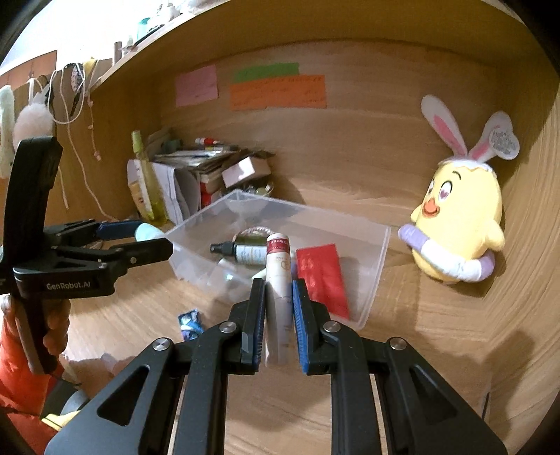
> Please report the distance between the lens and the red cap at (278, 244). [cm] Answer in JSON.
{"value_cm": 13.7}
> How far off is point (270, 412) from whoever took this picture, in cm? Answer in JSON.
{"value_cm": 14.5}
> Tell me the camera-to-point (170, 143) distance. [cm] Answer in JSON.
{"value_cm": 48.7}
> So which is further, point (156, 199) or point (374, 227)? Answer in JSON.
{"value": "point (156, 199)"}
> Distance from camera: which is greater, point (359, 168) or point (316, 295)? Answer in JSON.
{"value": "point (359, 168)"}
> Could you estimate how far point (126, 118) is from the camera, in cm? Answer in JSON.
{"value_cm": 40.1}
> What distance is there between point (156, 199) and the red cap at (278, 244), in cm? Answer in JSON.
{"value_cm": 38.9}
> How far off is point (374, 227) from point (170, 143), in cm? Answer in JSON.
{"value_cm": 51.7}
